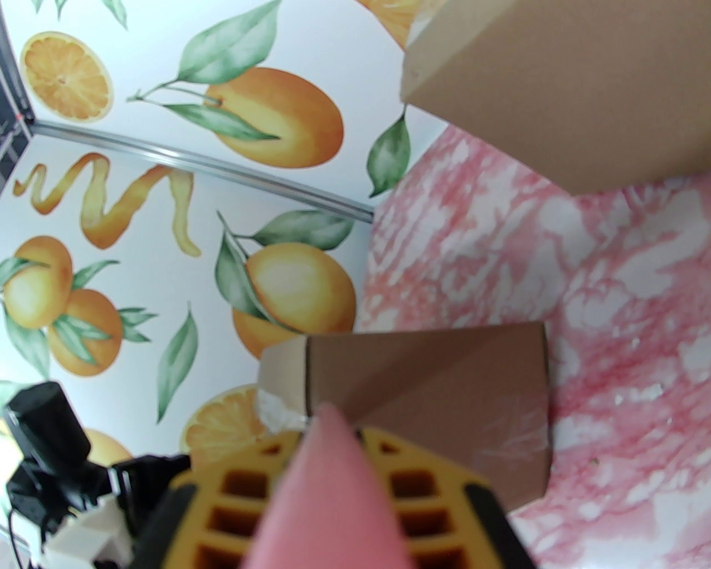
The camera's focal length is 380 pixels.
> Let me know the depth of the spot at (327, 498).
Approximately 5.9 cm
> Which is closest to the camera between the spot at (320, 276) and the spot at (91, 343)?
The spot at (91, 343)
> Under 30 cm from the camera, the spot at (162, 205)?
No
> What's the depth to the spot at (340, 150)?
Approximately 68.9 cm
> From the camera, how far is the spot at (218, 146)?
Approximately 71.9 cm
> Looking at this photo, what's the depth of the spot at (196, 433)?
Approximately 63.4 cm
